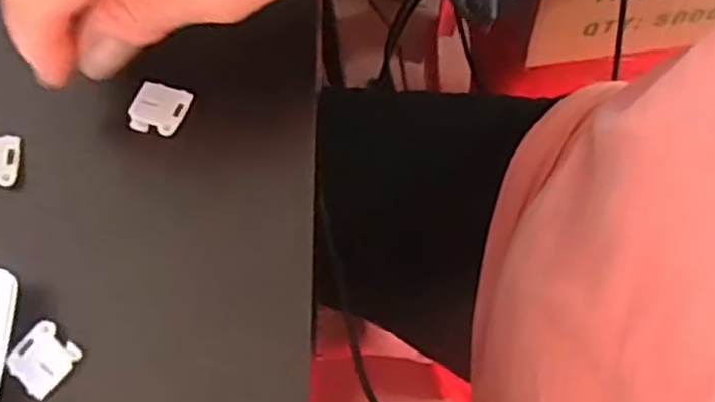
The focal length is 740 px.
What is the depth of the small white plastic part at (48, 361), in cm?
26.1
